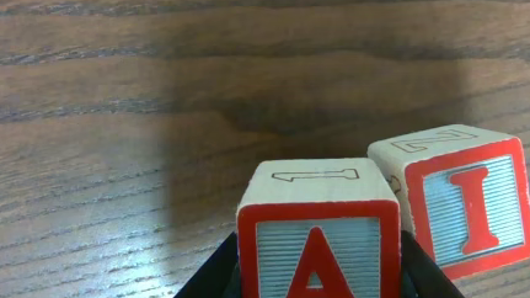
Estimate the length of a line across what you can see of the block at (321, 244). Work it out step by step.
Physical size ~ 3.0 cm
Edges: (239, 244), (400, 244)
Apparent size = 400 - 239 = 161 px
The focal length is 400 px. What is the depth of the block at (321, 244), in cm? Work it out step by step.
Distance from the camera = focal length * physical size / apparent size = 400 * 3.0 / 161 = 7.5 cm
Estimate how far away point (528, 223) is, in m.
0.094
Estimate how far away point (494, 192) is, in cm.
9.3
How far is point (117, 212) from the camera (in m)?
0.109
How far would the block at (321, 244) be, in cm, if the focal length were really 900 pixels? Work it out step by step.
Distance from the camera = focal length * physical size / apparent size = 900 * 3.0 / 161 = 16.8 cm
